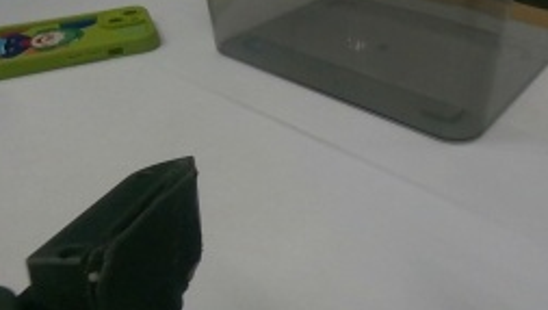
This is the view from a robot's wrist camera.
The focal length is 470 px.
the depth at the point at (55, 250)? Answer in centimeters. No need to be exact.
Approximately 7 centimeters
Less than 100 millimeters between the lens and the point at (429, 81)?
No
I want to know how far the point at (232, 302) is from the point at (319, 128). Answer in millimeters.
Approximately 125 millimeters
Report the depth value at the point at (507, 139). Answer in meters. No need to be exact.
Approximately 0.26 meters
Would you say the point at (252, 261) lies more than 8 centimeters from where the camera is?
Yes
